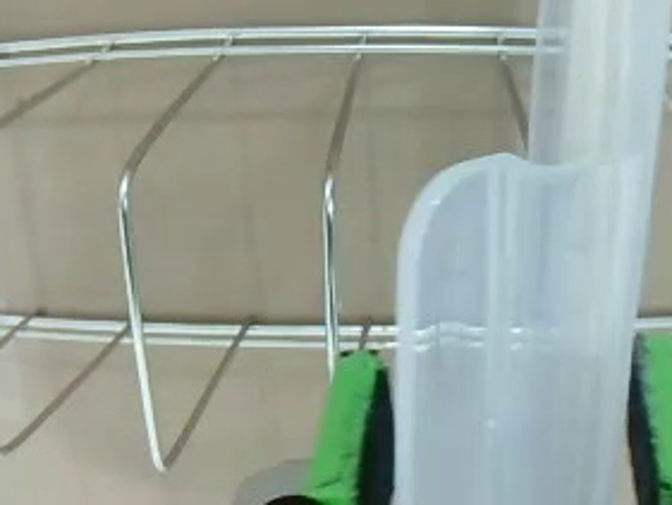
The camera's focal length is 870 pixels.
What's the z-distance of point (x=159, y=111) from the camera (cm)?
Answer: 25.3 cm
How far is point (x=391, y=151) from where the picture was taken (cm)?
Answer: 24.9 cm
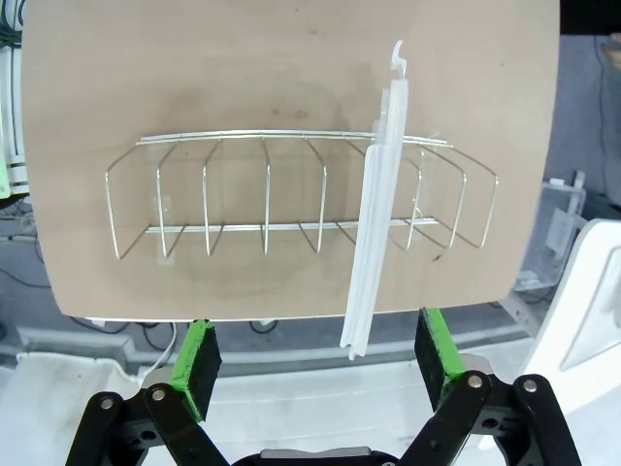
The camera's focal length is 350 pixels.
What's the z-distance of the lid at (x=379, y=200) from the camera (cm)?
Answer: 17.6 cm
How far is point (x=511, y=329) from where the picture was taken (cm)?
Answer: 175.9 cm
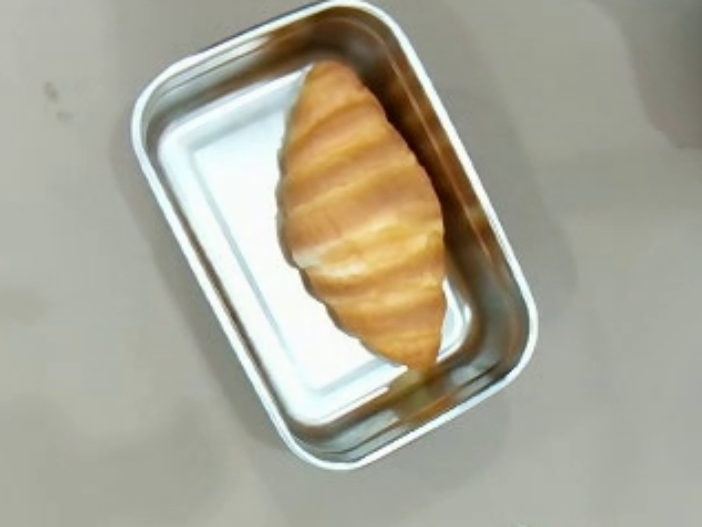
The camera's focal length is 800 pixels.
What's the z-distance of point (x=656, y=162) from the camera (cm)?
Answer: 43.5 cm
How far is the open steel pan at (x=218, y=162) from where the picture was taken (cm)?
Answer: 36.8 cm
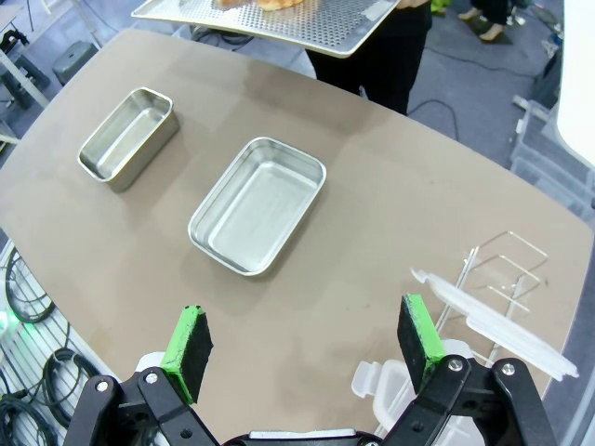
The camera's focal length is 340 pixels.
What's the z-distance of point (x=49, y=378) from the camera (cm)?
Answer: 53.7 cm
How far is point (x=234, y=50) from where the picture was taken (cm)?
Answer: 181.7 cm
